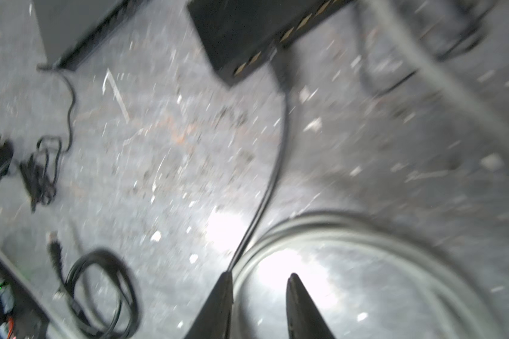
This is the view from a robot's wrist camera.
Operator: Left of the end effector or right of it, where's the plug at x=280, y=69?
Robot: Right.
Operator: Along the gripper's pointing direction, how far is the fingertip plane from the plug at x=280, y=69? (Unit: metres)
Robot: 0.121 metres.
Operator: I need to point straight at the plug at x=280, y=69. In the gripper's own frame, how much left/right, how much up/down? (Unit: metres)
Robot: Right 0.019 metres, up 0.079 metres.
